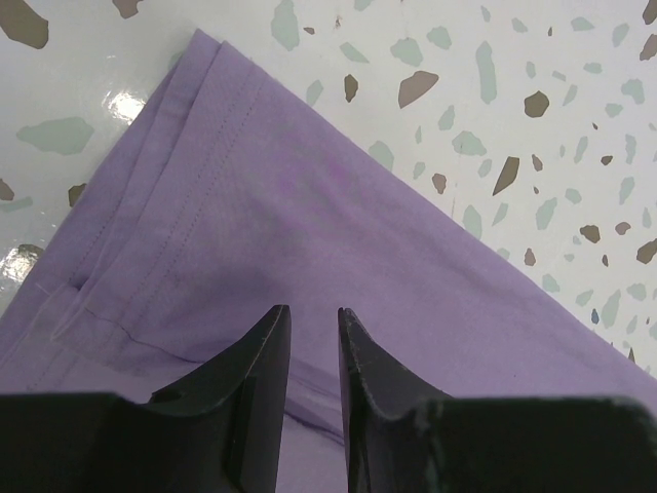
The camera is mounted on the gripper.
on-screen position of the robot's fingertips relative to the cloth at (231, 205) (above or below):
below
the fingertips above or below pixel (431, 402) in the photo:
above
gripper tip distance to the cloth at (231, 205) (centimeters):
6
